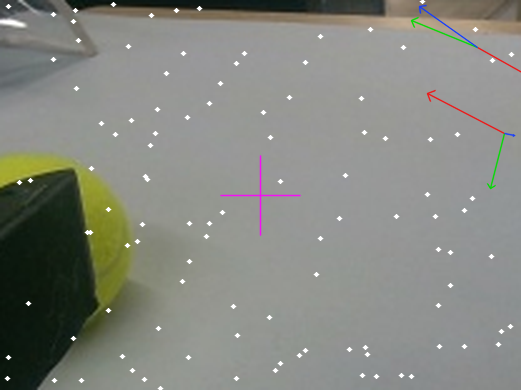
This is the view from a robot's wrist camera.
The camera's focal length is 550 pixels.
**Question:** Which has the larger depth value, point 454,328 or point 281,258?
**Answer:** Point 281,258.

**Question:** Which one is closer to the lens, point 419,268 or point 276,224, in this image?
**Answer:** Point 419,268.

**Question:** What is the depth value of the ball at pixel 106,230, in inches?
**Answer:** 7 inches.

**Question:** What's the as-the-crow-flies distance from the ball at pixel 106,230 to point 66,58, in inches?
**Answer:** 15 inches.

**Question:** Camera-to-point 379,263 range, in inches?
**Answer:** 8 inches.

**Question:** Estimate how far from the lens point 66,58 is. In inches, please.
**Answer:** 21 inches.

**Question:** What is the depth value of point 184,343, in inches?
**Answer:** 8 inches.

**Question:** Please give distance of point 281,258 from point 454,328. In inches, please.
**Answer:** 3 inches.

